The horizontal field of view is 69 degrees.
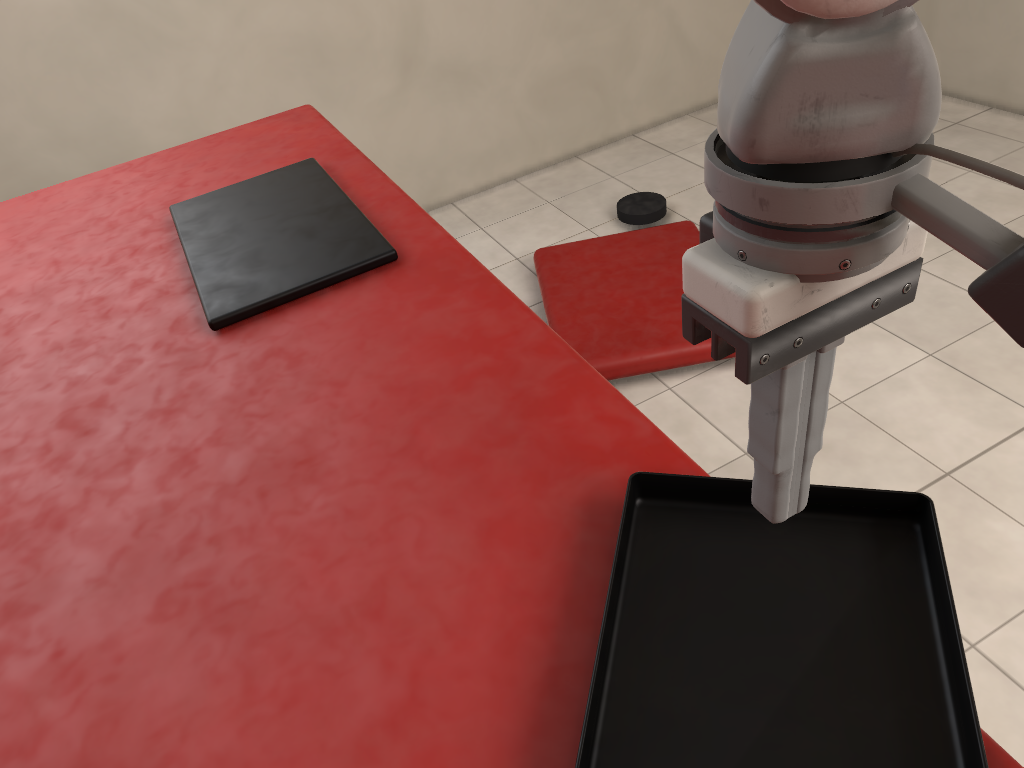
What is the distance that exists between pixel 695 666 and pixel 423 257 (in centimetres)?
66.9

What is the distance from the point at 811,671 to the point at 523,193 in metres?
2.747

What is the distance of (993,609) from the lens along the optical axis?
1.387m

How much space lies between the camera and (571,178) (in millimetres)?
3090

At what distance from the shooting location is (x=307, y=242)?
106.2 centimetres

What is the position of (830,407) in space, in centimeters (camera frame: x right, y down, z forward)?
(79.1, 5.8, 185.0)

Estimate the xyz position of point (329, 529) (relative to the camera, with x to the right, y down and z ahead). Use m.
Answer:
(-0.161, 0.129, 0.658)

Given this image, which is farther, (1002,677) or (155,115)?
(155,115)

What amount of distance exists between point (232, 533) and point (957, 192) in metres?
2.667

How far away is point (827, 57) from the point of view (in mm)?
200

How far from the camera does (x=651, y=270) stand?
7.581ft

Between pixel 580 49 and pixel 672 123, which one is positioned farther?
pixel 672 123

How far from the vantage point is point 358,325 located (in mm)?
906

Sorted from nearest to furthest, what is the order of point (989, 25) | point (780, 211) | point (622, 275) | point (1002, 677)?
point (780, 211) < point (1002, 677) < point (622, 275) < point (989, 25)

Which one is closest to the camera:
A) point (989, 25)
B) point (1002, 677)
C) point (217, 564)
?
point (217, 564)

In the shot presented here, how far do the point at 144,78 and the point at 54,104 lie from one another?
276mm

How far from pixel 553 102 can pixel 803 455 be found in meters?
2.994

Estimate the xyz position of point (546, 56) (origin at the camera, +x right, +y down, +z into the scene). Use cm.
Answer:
(13.7, -129.9, 295.7)

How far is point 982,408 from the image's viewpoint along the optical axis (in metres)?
1.767

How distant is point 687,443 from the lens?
183.6 centimetres

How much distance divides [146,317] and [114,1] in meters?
1.771

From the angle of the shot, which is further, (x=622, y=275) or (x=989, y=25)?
(x=989, y=25)

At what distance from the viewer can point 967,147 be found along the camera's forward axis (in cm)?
274.6
